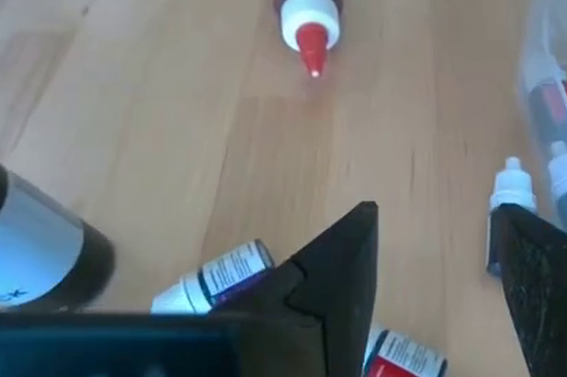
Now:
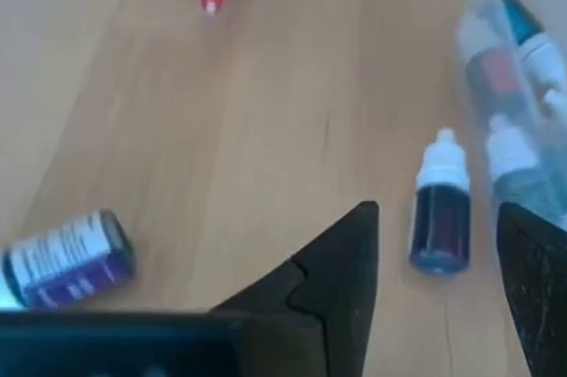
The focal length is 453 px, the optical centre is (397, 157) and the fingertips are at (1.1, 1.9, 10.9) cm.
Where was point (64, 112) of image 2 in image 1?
[218, 165]
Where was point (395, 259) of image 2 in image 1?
[474, 270]
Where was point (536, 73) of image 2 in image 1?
out of view
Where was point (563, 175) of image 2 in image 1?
out of view
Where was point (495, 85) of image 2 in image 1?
[552, 114]
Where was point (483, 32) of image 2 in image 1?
[542, 63]
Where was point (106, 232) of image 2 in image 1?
[261, 255]
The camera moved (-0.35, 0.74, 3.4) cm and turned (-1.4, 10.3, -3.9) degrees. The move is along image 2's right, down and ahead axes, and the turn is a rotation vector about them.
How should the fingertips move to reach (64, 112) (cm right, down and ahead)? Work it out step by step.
Same point in image 1: (218, 165)
Lens distortion: small
Without the rotation = (218, 165) rotated by (1.4, -10.3, 3.9) degrees = (116, 138)
Shift in x = 116 - 64 = 52 px
Pixels from centre = 116 - 397 = -281 px
Depth = (focal length * move right - pixels from centre * move ahead) / shift = (453 * (-0.35) - (-281) * 3.4) / 52 = (-158.55 - (-955.4)) / 52 = 796.85 / 52 = 15.3 cm
Right of the camera ≈ -11.4 cm
Down from the camera ≈ -1.6 cm
Offset = (right, down, depth) - fingertips = (-11.4, -1.6, 15.3) - (1.1, 1.9, 10.9) = (-12.5, -3.5, 4.4) cm
Would the fingertips close on that exact spot? no
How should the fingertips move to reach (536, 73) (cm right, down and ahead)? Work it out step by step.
Same point in image 1: out of view, so can't triangulate
Depth ≈ 17.8 cm
Right of the camera = (x - centre x) * depth / focal length = (536 - 397) * 17.8 / 453 = 5.5 cm
Down from the camera = (y - centre y) * depth / focal length = (73 - 157) * 17.8 / 453 = -3.3 cm
Offset = (right, down, depth) - fingertips = (5.5, -3.3, 17.8) - (1.1, 1.9, 10.9) = (4.4, -5.2, 6.9) cm
Would the fingertips close on that exact spot? no
